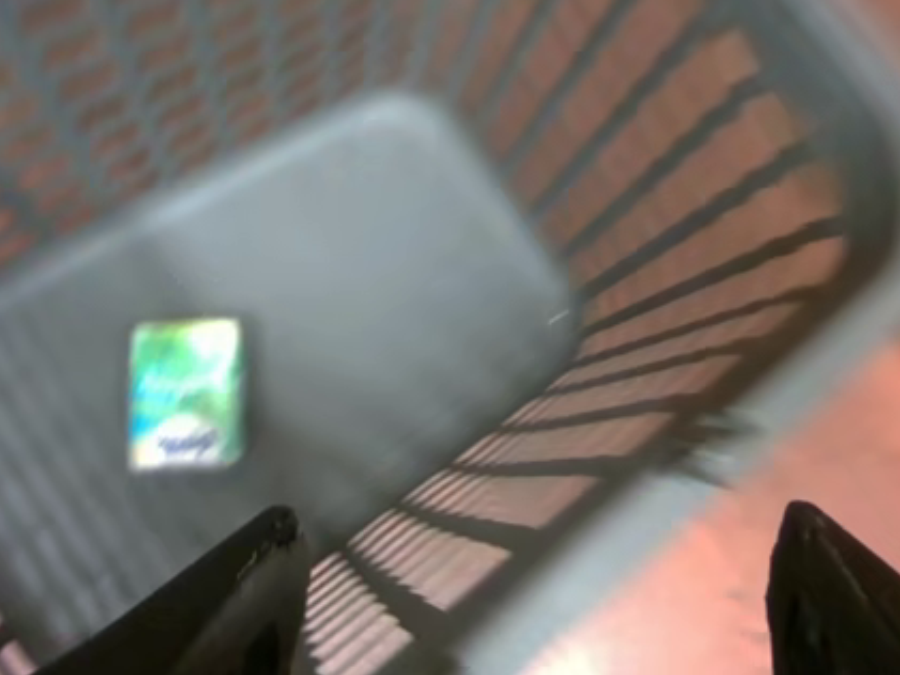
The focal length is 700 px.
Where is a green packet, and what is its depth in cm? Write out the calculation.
Pixel: (184, 351)
Edge pixels: (185, 321), (185, 466)
Apparent span = 466 - 321 = 145 px
True span: about 8.0 cm
Distance from the camera = focal length * true span / apparent span = 700 * 8.0 / 145 = 38.6 cm
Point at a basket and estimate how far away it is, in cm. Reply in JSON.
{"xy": [522, 150], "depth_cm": 43.7}
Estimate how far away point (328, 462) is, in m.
0.407
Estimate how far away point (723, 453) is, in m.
0.199
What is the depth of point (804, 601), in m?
0.082
